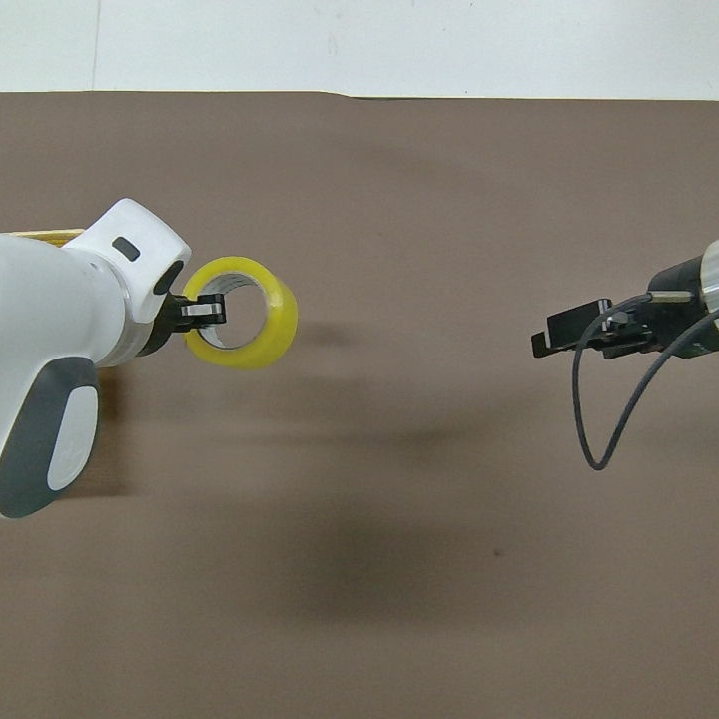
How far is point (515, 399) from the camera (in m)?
0.879
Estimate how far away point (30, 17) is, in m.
0.945
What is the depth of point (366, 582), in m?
0.847
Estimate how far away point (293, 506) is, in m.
0.855
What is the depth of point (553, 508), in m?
0.857
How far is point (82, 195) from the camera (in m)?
0.901
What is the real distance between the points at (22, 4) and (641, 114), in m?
0.868
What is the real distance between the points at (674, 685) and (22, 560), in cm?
80.5
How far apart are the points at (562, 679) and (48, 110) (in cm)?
99.3
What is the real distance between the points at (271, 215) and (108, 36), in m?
0.342
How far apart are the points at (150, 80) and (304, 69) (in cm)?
20.9
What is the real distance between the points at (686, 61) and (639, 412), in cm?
49.2
